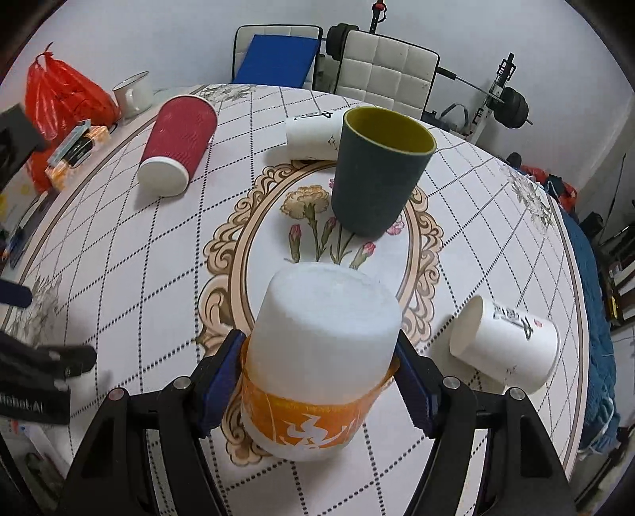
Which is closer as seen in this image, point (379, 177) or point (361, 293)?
point (361, 293)

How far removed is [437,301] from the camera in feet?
0.68

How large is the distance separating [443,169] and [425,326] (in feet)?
0.82

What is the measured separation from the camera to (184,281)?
0.641 ft

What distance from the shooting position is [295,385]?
0.281ft

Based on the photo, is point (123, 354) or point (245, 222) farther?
point (245, 222)

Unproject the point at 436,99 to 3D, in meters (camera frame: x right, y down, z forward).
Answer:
(1.014, -1.421, 1.496)

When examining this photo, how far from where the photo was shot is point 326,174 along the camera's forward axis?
0.892 ft

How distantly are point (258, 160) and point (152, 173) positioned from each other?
0.13 m

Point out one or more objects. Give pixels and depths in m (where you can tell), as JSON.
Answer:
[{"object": "floral oval medallion", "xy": [318, 238], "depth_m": 0.227}, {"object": "round table", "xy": [119, 253], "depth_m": 0.201}, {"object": "blue cushion", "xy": [278, 59]}, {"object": "pale wall", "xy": [158, 40]}]

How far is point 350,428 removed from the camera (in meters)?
0.10

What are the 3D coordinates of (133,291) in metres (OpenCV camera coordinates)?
(-0.171, 0.021, 0.185)

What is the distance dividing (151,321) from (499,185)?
1.712ft

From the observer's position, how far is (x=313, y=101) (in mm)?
374

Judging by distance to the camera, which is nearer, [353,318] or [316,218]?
[353,318]

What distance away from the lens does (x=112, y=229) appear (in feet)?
0.70

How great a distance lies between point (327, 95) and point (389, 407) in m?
0.50

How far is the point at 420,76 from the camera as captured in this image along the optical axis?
2.306 feet
